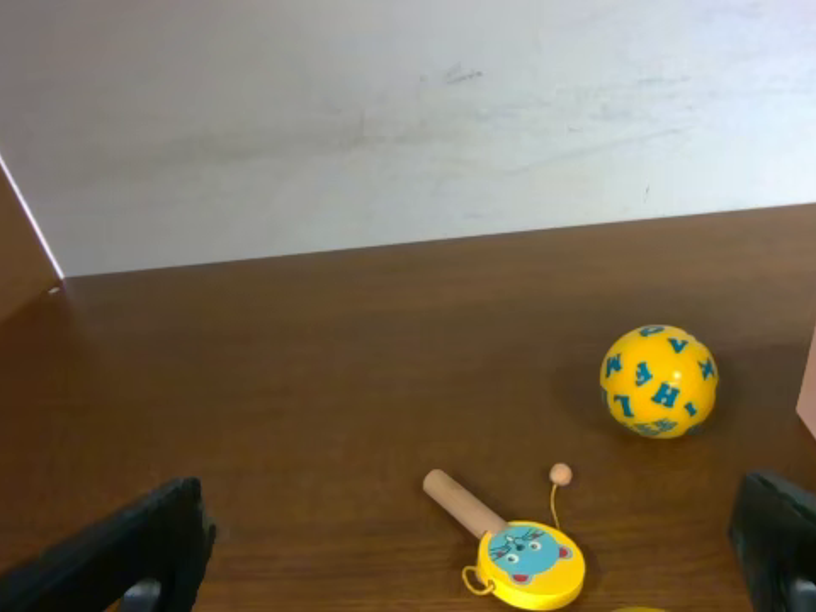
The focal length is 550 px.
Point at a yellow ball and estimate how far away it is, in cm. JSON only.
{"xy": [657, 376], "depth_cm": 31.4}
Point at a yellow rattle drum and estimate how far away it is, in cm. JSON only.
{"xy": [529, 570], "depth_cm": 25.1}
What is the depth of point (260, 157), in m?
0.61
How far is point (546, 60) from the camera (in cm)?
55.8
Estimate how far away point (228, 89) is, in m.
0.58
